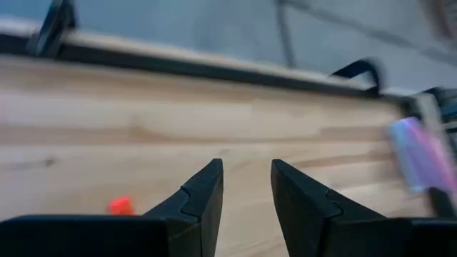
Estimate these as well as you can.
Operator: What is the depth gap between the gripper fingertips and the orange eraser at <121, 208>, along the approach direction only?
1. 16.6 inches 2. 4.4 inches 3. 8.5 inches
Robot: 2. 4.4 inches
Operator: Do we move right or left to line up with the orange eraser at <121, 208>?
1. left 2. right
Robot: 1. left
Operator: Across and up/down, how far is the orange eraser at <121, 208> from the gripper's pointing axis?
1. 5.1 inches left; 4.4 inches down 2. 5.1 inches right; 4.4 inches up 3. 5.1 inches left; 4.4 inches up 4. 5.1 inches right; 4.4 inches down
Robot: 1. 5.1 inches left; 4.4 inches down
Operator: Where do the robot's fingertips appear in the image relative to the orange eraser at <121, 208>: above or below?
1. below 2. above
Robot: 2. above
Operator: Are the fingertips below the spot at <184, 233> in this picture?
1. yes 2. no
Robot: 2. no
